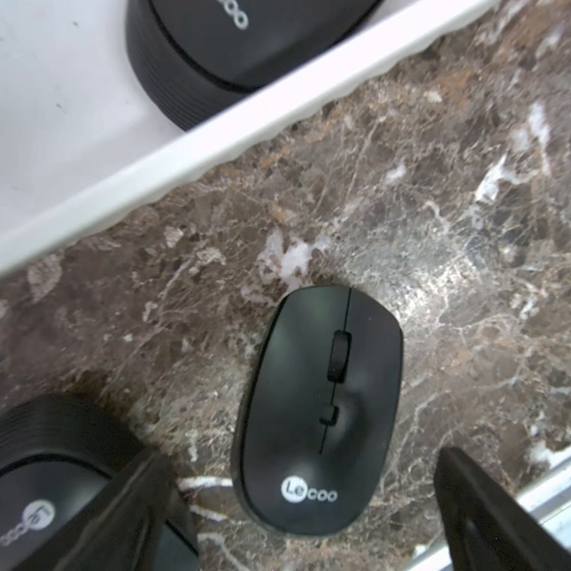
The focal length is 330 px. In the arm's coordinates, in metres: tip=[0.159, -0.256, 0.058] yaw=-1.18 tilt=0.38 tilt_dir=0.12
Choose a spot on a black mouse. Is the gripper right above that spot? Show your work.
Black mouse: at (318, 410)
Spot straight below the gripper: (296, 424)
Offset right in the image ≈ 0.008 m
Offset up in the image ≈ 0.004 m
Image right, in the arm's axes = (cos(yaw), sin(yaw)) = (cos(-1.18), sin(-1.18)) = (0.381, -0.925)
Image up, in the arm's axes = (-sin(yaw), cos(yaw)) = (0.925, 0.381)
Move = offset right * image right + offset up * image up = 0.008 * (0.381, -0.925) + 0.004 * (0.925, 0.381) = (0.007, -0.006) m
Target = tip + move = (0.159, -0.256) + (0.007, -0.006) = (0.166, -0.262) m
Length of the move = sqrt(0.007^2 + (-0.006)^2) = 0.009 m
Lined up (within 0.02 m)? 0.009 < 0.02, so yes
